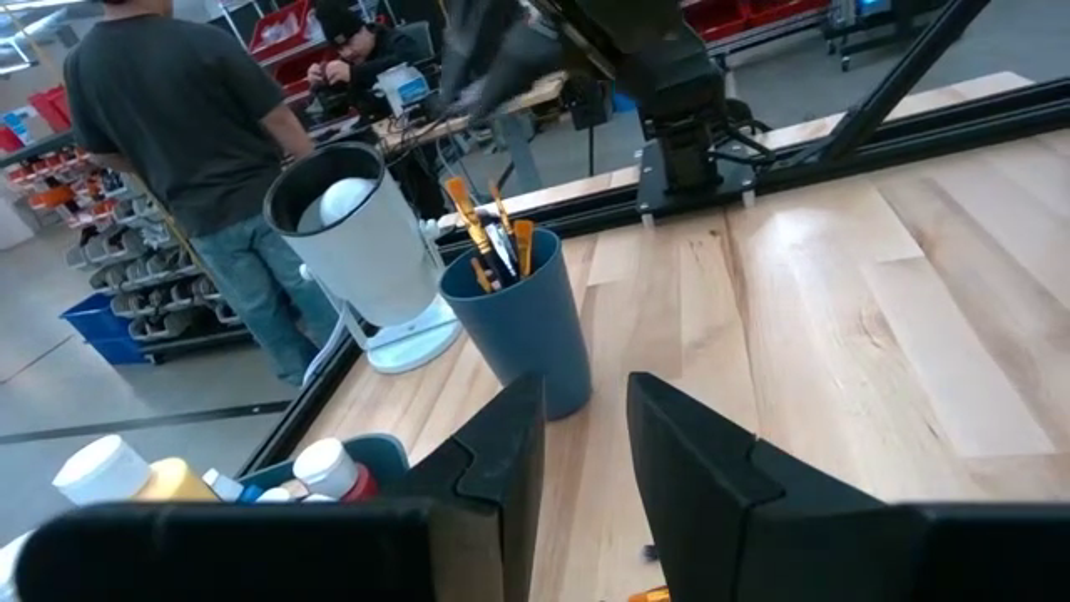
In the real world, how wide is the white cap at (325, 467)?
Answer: 3.2 centimetres.
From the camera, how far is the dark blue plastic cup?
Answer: 33.7 centimetres.
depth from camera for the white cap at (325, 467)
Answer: 27.8 centimetres.
